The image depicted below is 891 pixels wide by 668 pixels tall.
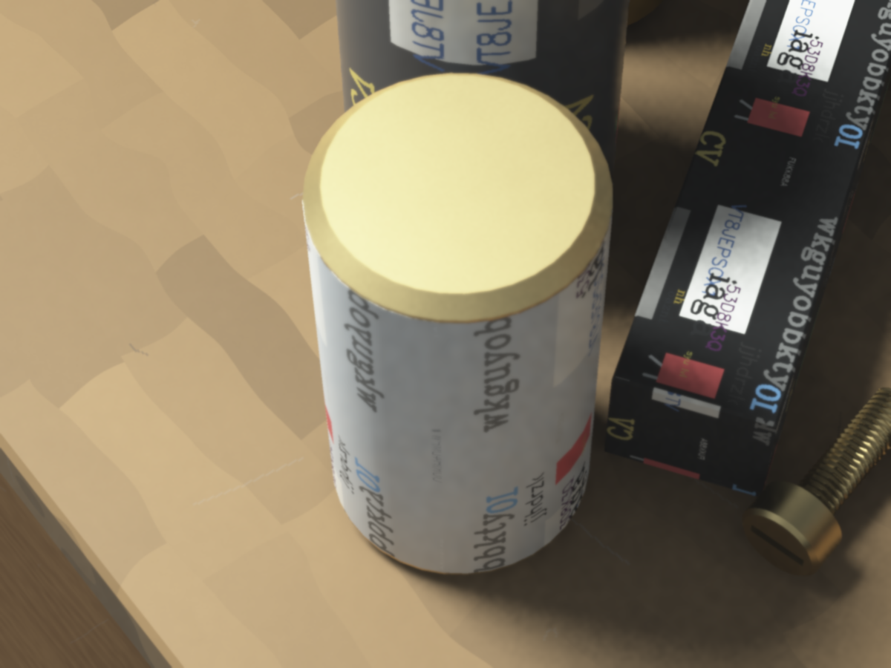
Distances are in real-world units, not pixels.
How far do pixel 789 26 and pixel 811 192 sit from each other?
0.188ft

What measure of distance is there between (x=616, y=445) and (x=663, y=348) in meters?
0.034

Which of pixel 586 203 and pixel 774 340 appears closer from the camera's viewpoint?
pixel 586 203

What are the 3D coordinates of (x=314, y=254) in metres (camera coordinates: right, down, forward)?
(-0.028, -0.017, 0.450)

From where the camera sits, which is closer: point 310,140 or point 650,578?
point 650,578

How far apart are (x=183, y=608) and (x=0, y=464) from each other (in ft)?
0.258

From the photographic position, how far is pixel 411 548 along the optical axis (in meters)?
0.523

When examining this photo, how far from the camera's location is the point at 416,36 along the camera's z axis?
1.627ft

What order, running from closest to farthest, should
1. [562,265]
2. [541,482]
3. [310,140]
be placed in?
[562,265] → [541,482] → [310,140]

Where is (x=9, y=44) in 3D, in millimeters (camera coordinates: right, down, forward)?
(-130, -86, 633)

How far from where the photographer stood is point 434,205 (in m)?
0.446

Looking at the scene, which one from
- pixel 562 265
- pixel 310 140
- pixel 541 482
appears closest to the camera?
pixel 562 265

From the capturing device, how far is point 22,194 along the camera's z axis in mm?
602

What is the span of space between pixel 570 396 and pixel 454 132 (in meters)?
0.068

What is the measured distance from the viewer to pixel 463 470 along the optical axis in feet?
1.597

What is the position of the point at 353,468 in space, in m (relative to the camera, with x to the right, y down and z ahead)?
(-0.022, 0.032, 0.511)

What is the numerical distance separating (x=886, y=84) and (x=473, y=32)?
166 mm

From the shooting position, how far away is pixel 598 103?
0.533 m

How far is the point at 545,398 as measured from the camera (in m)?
0.472

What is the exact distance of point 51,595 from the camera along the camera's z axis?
1515mm

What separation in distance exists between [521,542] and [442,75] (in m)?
0.123

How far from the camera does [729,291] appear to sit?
537mm
